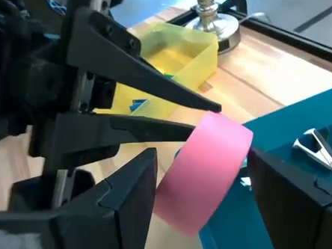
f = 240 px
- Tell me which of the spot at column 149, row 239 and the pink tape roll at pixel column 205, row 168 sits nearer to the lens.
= pink tape roll at pixel column 205, row 168
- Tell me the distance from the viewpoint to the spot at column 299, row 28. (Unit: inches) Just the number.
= 73.6
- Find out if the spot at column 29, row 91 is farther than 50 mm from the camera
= Yes
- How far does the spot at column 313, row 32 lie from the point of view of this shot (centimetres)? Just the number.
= 180.8
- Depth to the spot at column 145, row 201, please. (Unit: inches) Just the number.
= 3.3
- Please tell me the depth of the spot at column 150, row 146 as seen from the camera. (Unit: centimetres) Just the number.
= 40.0
